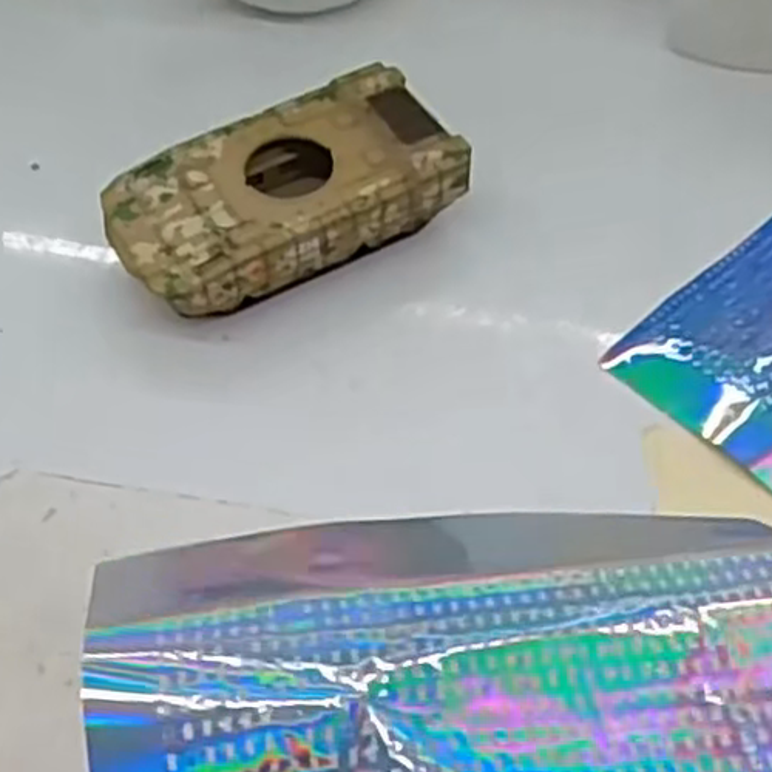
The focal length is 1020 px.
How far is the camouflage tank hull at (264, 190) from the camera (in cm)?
29.2
